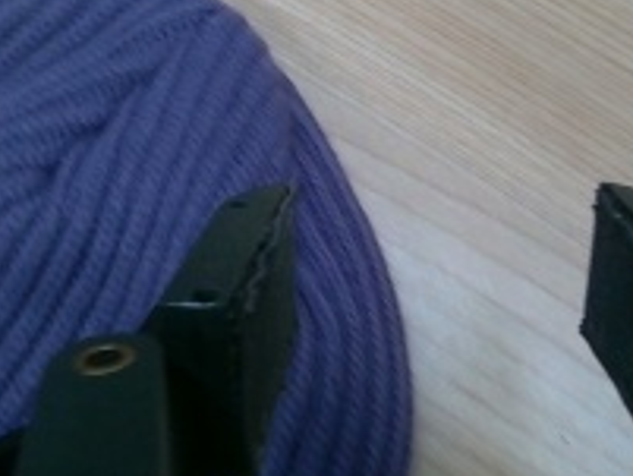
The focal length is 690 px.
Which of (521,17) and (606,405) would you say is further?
(521,17)

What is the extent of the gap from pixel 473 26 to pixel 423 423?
9.8cm

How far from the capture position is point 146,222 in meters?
0.136

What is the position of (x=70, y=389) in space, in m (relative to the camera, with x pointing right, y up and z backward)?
(-0.022, -0.014, -0.066)

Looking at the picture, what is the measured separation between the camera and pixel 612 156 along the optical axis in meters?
0.159

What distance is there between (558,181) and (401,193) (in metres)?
0.038

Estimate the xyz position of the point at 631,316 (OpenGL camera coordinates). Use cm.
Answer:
(4.1, -1.0, -8.6)

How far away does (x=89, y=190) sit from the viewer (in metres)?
0.142

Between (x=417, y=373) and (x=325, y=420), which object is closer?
(x=325, y=420)

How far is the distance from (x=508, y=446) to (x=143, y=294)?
3.23 inches

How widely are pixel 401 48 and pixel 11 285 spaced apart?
10.4 centimetres

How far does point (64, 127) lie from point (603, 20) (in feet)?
0.435

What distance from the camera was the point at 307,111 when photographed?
15.9cm

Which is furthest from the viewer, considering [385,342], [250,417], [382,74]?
[382,74]

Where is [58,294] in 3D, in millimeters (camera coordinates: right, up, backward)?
(-49, -11, -138)

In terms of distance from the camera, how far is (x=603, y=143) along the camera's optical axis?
0.525ft

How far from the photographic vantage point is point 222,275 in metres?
0.078

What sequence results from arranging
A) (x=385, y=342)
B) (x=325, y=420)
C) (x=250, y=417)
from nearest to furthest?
(x=250, y=417) → (x=325, y=420) → (x=385, y=342)

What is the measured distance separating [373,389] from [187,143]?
63 mm

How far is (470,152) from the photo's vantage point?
162 mm

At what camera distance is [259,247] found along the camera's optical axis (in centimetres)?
8.6

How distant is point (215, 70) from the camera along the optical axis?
14.9 centimetres

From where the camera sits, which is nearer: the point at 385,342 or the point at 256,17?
the point at 385,342
